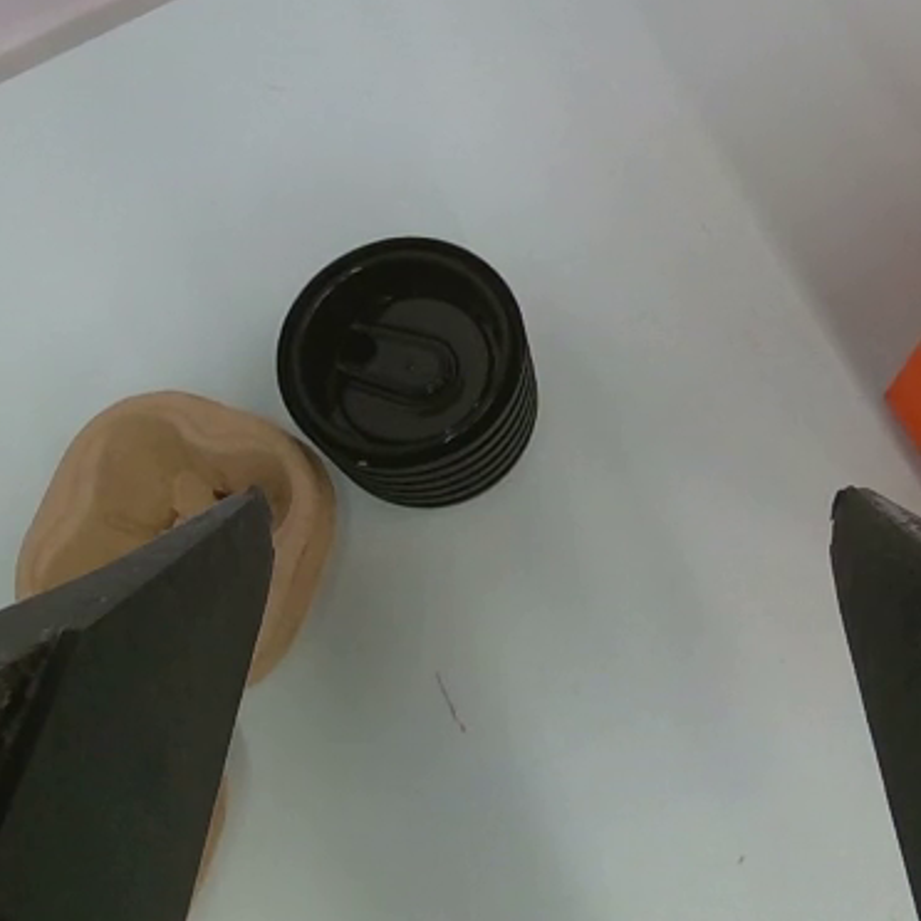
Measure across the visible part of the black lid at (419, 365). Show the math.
Real size ≈ 8.7 cm
Edge pixels: (330, 455), (503, 282)
Size in pixels = √((503 − 330)² + (455 − 282)²) = 245 px
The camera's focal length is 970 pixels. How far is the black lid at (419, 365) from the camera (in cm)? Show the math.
Distance = focal length × real size / size in pixels = 970 × 8.7 / 245 = 34.4 cm
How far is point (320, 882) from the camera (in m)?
0.364
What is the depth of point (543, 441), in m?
0.406
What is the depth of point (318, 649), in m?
0.390
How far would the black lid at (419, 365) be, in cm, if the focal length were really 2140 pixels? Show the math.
Distance = focal length × real size / size in pixels = 2140 × 8.7 / 245 = 76.0 cm
